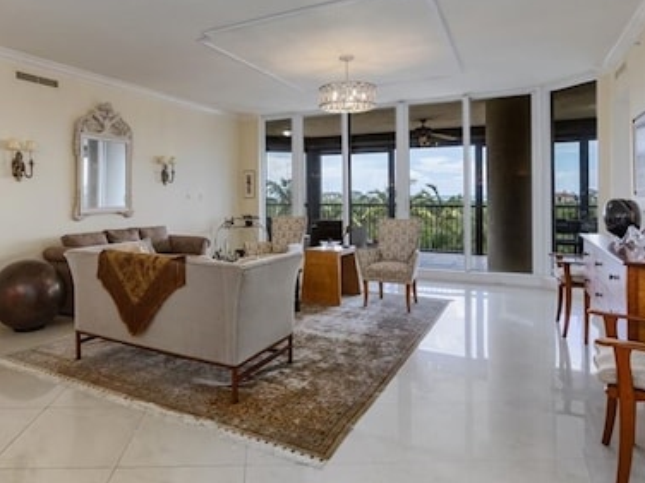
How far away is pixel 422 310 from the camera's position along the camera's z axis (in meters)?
5.26

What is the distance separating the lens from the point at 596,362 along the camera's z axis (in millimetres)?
2326

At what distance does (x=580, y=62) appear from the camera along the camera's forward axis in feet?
18.0

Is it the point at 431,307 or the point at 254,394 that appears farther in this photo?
the point at 431,307

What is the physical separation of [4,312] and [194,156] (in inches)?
159

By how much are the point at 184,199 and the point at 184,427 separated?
5109 millimetres

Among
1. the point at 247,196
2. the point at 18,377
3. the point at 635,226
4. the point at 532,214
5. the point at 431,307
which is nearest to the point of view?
the point at 18,377

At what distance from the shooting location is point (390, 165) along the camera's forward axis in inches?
304

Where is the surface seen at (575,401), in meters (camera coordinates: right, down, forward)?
(1.56, 1.00, 3.10)

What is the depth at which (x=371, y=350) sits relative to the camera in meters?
3.91

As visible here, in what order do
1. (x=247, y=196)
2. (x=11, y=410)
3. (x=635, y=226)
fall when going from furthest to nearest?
(x=247, y=196), (x=635, y=226), (x=11, y=410)

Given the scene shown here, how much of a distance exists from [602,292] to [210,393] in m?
2.75

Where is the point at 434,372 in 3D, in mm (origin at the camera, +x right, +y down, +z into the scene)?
(804, 965, 3528)

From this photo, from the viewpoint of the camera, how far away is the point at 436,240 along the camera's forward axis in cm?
844

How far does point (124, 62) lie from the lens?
15.8ft

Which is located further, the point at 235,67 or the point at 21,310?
the point at 235,67

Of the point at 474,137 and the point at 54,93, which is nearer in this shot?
the point at 54,93

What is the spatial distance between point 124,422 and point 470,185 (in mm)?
6051

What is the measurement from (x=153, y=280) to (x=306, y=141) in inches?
223

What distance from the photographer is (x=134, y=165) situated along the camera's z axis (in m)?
6.08

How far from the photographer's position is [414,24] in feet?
13.1

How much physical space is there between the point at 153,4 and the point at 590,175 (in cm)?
597

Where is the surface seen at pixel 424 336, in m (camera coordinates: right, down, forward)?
(0.91, 0.87, 4.38)
